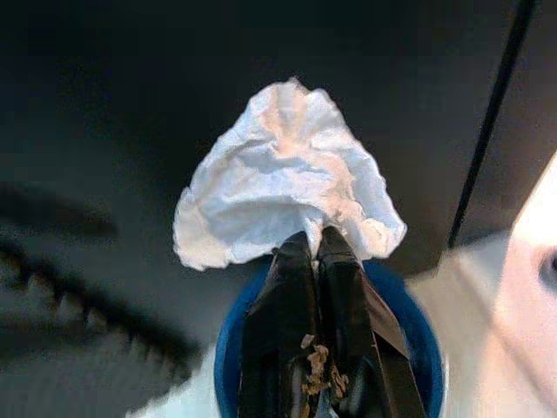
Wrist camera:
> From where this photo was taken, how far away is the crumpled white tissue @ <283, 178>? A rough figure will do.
11 cm
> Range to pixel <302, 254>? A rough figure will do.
8 cm
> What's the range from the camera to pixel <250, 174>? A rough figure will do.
11 cm
